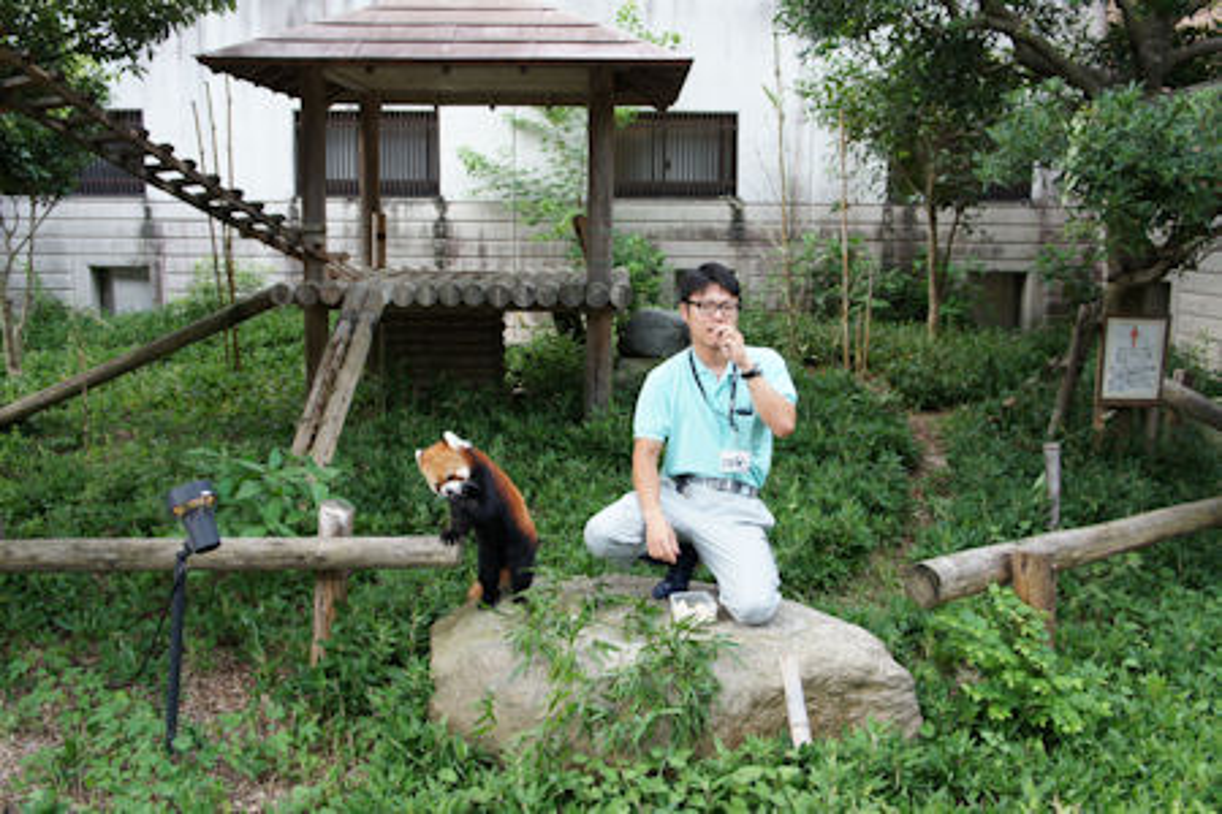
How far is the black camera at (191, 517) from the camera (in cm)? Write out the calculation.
Endpoints: (189, 481), (201, 553)
True size ≈ 29.3 cm
Apparent size = √((201 − 189)² + (553 − 481)²) = 73 px
Focal length ≈ 1050 px
Distance from the camera = focal length × true size / apparent size = 1050 × 29.3 / 73 = 421.4 cm
